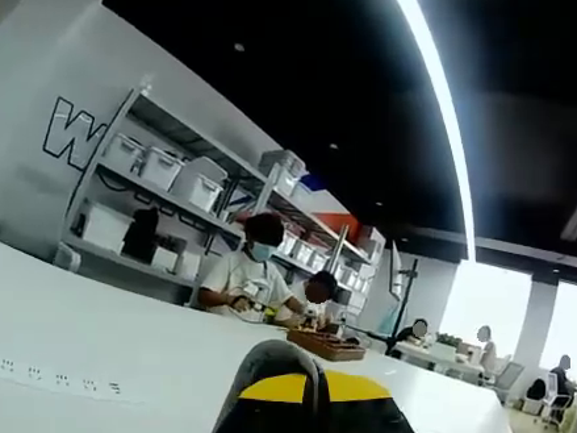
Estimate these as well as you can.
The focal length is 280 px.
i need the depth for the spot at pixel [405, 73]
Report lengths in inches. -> Looks like 77.8 in.
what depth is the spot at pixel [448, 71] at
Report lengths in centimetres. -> Somewhere near 183.9 cm.
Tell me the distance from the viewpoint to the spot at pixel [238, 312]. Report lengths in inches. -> About 49.7 in from the camera.
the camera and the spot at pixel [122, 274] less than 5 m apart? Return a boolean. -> true
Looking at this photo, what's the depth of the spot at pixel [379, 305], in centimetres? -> That's 523.7 cm.
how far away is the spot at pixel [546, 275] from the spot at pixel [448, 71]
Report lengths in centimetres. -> I'd say 487.1 cm.
